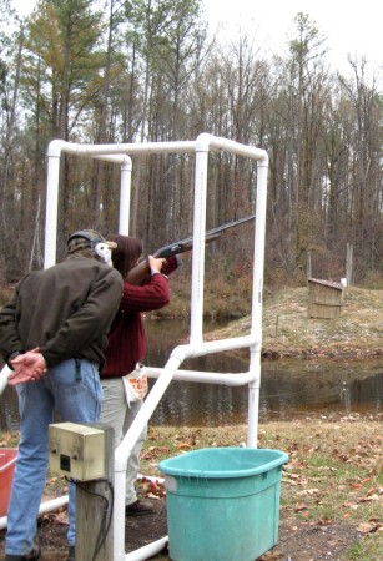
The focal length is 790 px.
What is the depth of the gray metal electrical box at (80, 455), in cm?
325.6
